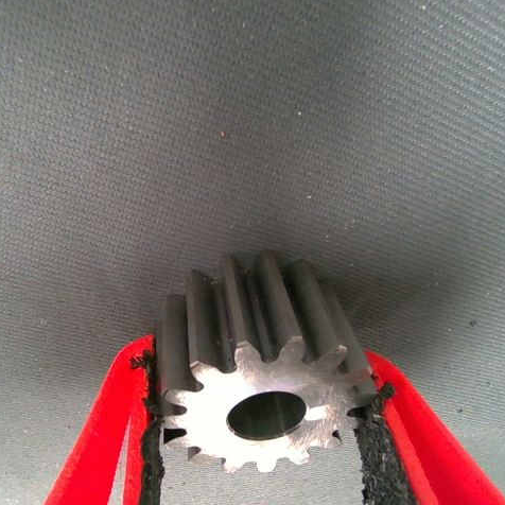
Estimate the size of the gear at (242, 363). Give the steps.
Actual size ≈ 3.8 cm
Endpoints: (159, 373), (361, 350)
Apparent size = √((361 − 159)² + (373 − 350)²) = 203 px
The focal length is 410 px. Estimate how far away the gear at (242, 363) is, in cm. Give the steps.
Distance = focal length × actual size ÷ apparent size = 410 × 3.8 ÷ 203 = 7.7 cm
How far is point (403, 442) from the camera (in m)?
0.069
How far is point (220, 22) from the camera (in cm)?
6.1
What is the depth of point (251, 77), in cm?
6.6
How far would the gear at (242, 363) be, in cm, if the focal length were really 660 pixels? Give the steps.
Distance = focal length × actual size ÷ apparent size = 660 × 3.8 ÷ 203 = 12.4 cm
